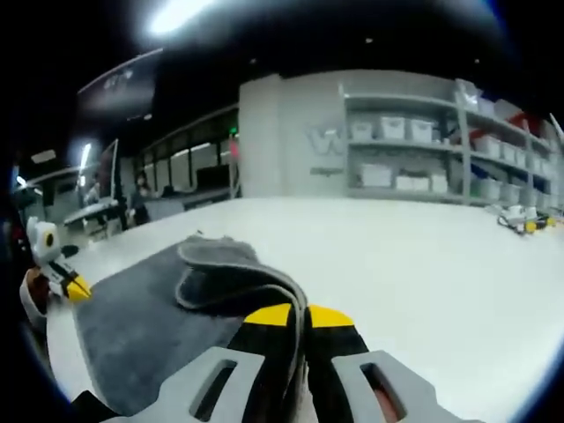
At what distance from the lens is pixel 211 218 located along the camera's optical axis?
0.696m

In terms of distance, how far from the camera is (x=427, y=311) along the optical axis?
0.157 metres

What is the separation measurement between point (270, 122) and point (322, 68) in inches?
47.55

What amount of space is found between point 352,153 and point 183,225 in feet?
7.517

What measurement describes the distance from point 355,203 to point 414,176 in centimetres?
175.0

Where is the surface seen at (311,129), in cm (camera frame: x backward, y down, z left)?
(-241.2, -124.0, -26.1)

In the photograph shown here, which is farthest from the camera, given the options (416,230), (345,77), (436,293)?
(345,77)

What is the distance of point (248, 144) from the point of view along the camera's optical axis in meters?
2.706

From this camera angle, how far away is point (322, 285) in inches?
9.69

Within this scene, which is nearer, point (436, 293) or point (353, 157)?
point (436, 293)

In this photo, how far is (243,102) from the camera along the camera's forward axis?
8.348ft

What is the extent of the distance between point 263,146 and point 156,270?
265.6 centimetres

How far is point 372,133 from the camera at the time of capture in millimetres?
1779

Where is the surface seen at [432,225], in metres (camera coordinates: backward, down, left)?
(-0.451, 0.020, -0.420)

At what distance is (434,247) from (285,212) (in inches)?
20.54

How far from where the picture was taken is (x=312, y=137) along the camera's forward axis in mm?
2434

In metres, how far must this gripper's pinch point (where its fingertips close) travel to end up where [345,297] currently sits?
0.113

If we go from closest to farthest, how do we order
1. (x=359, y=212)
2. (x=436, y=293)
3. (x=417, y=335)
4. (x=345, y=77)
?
(x=417, y=335), (x=436, y=293), (x=359, y=212), (x=345, y=77)

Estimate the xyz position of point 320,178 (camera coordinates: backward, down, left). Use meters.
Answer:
(-2.551, -0.557, -0.382)

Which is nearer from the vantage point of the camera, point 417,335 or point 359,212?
point 417,335

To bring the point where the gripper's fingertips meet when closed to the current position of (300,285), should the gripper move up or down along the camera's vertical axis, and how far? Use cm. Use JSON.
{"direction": "down", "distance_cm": 3.9}

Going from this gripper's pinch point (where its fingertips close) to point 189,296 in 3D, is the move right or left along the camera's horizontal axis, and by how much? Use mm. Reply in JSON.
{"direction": "left", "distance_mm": 152}

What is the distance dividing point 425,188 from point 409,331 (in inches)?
93.44

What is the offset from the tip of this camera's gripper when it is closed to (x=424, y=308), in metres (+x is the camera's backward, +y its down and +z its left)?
(-0.035, 0.052, -0.145)

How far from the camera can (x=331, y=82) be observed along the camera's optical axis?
7.037 ft

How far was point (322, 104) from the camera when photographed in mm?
2274

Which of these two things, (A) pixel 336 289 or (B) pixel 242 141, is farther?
(B) pixel 242 141
